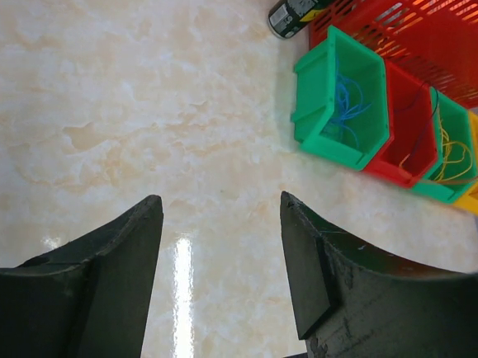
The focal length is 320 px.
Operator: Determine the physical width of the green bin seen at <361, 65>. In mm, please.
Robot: 132 millimeters
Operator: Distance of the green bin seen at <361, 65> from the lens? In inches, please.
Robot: 20.2 inches
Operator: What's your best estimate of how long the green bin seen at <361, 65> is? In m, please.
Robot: 0.186 meters
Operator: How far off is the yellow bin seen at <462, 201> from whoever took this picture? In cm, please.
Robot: 59.5 centimeters
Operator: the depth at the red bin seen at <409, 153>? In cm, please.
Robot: 54.8 centimeters
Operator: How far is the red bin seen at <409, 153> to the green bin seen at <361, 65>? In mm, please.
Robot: 175 millimeters
